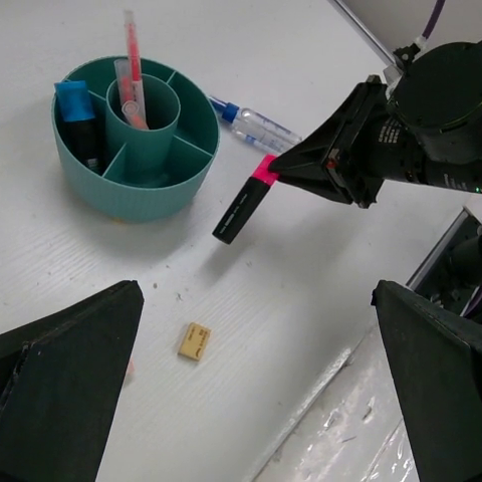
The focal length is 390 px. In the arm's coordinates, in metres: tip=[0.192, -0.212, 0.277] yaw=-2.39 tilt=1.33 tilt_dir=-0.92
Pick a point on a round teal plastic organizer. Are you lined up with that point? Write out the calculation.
Round teal plastic organizer: pixel (157, 168)
Going straight down, the gripper lands at: (167, 371)
Error right in the picture ≈ -0.036 m
Error up in the picture ≈ 0.187 m
Picture right, in the arm's axes = (cos(yaw), sin(yaw)) = (cos(-2.39), sin(-2.39)) = (-0.731, -0.683)
Picture up, in the arm's axes = (-sin(yaw), cos(yaw)) = (0.683, -0.731)
Move = error right × picture right + error up × picture up = -0.036 × (-0.731, -0.683) + 0.187 × (0.683, -0.731) = (0.154, -0.112) m
Goal = tip + move = (0.192, -0.212) + (0.154, -0.112) = (0.346, -0.324) m
Length of the move = √(0.154² + (-0.112)²) = 0.190 m
Lined up (within 0.02 m)? 0.190 ≥ 0.02, so no
